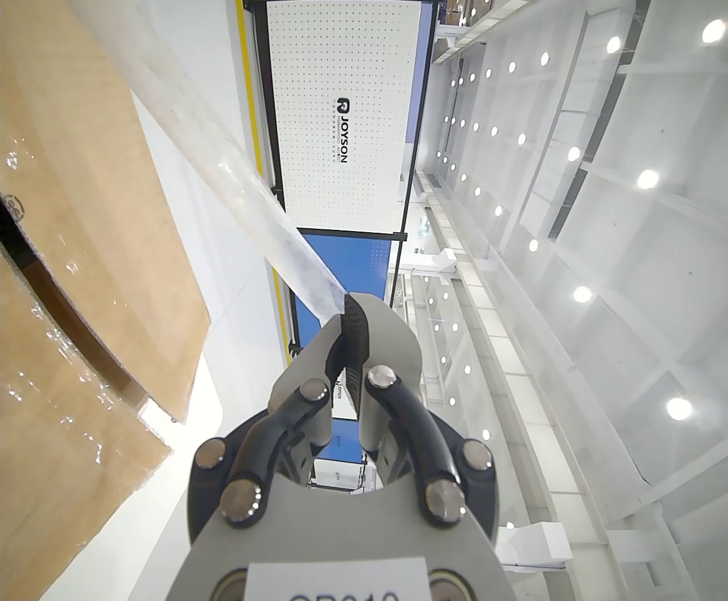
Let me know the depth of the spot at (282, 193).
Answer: 226 centimetres
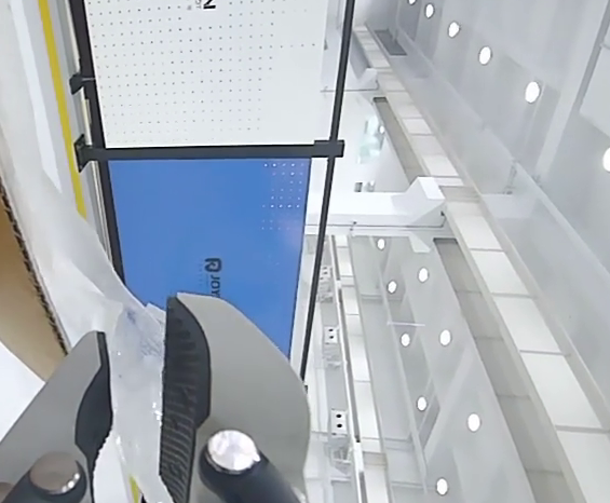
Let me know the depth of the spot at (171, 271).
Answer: 267 centimetres
